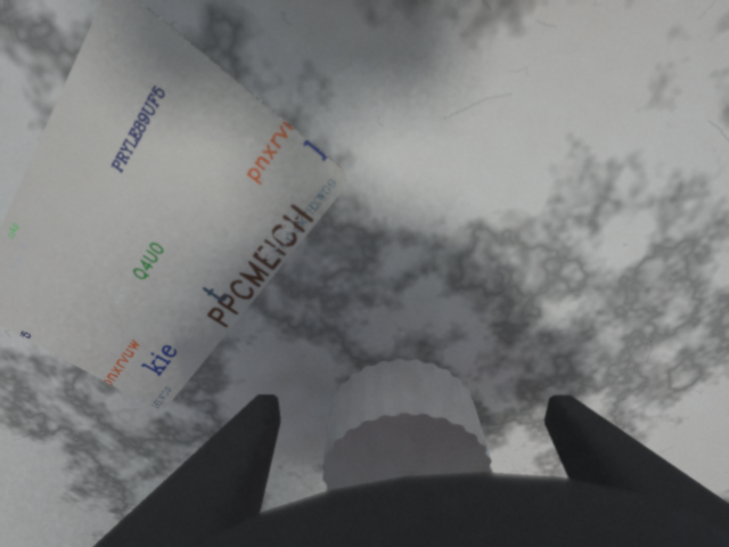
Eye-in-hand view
Prompt: Say whether the cap at 402,426 is located less than 0.05 m from the camera that shot this.
Response: no

Prompt: Say whether the card at 153,207 is located less than 0.046 m from the camera that shot this.
Response: no

Prompt: Say whether pixel 196,295 is located less than 0.2 m from the camera that shot this.
Response: yes

Prompt: Say whether pixel 124,5 is located less than 0.16 m from the camera that shot this.
Response: yes

Prompt: Say whether pixel 717,303 is located less than 0.06 m from the camera that shot this.
Response: no

Prompt: Say whether pixel 211,176 is located less than 0.2 m from the camera that shot this.
Response: yes

Prompt: Can you tell if pixel 214,365 is more than 0.05 m away from the camera?
Response: yes

Prompt: Along the viewing direction, how far away is pixel 237,385?
Response: ~0.111 m

